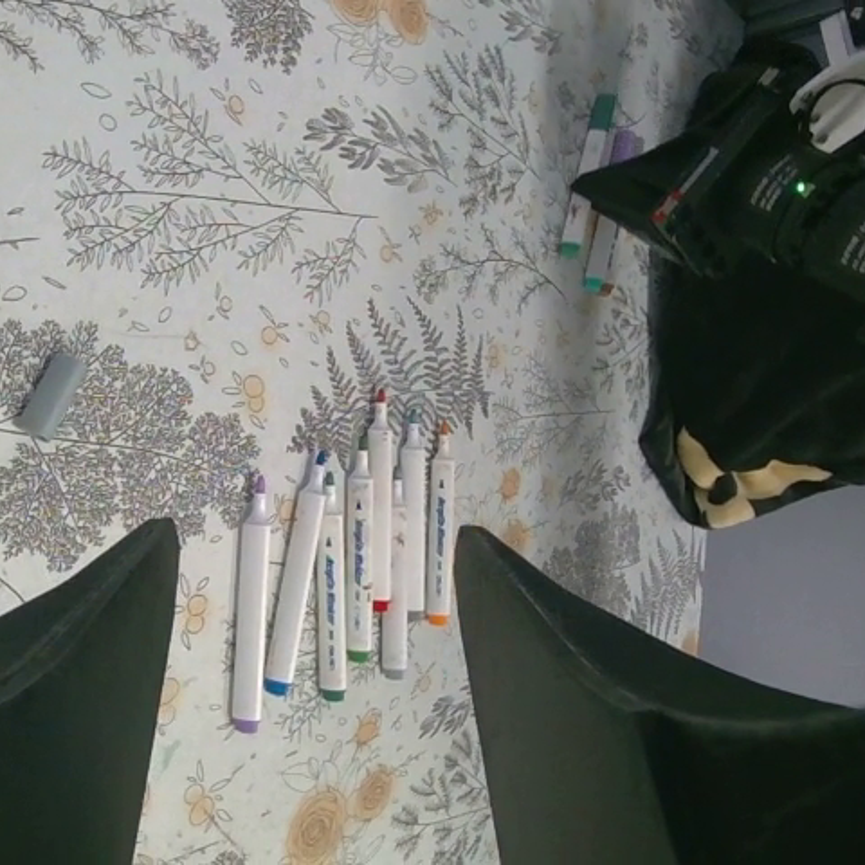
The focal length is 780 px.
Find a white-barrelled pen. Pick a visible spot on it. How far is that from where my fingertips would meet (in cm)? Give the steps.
Where the fingertips would meet: pixel (320, 539), depth ≈ 14.9 cm
White-barrelled pen: pixel (309, 500), depth ≈ 35.5 cm
Forward = object depth − fingertip depth = 35.5 − 14.9 = 20.6 cm
Right of the fingertips ≈ -0.8 cm
Down from the fingertips ≈ 0.8 cm
Straight-line distance = √(forward² + right² + down²) = √(20.6² + (-0.8)² + 0.8²) = 20.6 cm
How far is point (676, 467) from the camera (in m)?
0.63
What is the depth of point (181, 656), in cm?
32.0
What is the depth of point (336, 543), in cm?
36.5
